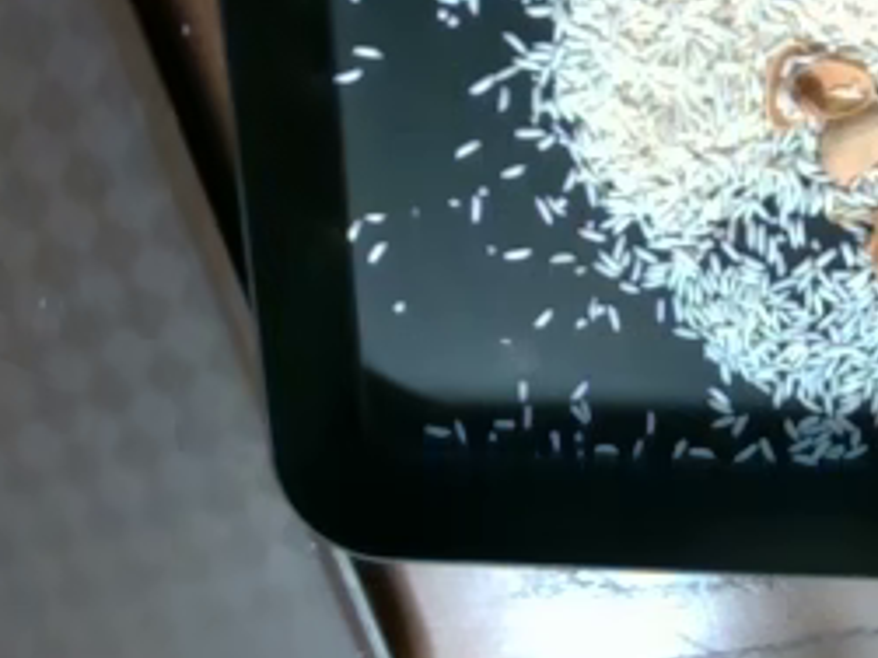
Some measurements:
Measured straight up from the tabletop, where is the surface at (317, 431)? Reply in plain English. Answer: The surface at (317, 431) is 1.6 cm above the tabletop.
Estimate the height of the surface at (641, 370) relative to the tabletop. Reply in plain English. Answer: Relative to the tabletop, the height of the surface at (641, 370) is 0.0 cm.
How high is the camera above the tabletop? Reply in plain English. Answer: The lens's height over the tabletop is 26.8 cm.
